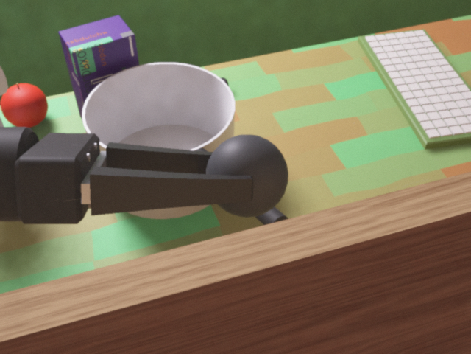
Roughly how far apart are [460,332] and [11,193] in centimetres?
27.7

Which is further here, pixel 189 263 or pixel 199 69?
pixel 199 69

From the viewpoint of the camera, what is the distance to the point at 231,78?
0.998 metres

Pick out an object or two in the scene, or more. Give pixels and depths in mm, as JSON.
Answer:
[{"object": "keyboard", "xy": [422, 85], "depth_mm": 951}]

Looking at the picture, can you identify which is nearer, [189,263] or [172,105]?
[189,263]

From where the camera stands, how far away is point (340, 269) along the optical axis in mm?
236

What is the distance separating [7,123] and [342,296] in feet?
2.599

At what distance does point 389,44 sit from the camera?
103.8 cm

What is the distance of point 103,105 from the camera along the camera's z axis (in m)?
0.815

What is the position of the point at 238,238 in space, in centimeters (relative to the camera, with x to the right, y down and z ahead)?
(0.1, 2.4, 22.8)

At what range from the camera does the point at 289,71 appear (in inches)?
39.77

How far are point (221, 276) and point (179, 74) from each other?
0.656m

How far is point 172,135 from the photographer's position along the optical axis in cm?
88.8

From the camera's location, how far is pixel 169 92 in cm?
86.4

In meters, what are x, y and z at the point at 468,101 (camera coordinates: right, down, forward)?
(0.371, -0.120, 0.921)

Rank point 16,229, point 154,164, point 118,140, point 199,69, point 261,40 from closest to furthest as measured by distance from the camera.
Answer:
point 154,164
point 16,229
point 199,69
point 118,140
point 261,40

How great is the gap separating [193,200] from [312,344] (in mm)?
120

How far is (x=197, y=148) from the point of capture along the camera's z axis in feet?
2.306
